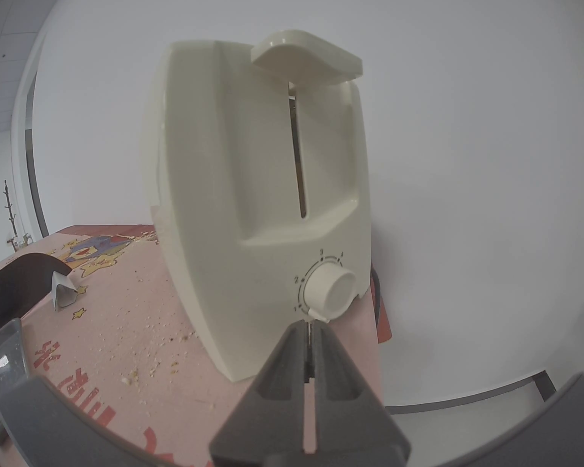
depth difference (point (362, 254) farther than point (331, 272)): 3.2 centimetres
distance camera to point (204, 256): 7.0 centimetres
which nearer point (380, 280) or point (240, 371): Point (240, 371)
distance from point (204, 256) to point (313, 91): 9.3 centimetres
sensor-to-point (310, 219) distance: 9.6 centimetres
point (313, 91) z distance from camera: 8.6 centimetres
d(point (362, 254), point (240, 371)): 10.2 centimetres
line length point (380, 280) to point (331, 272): 28.5 centimetres
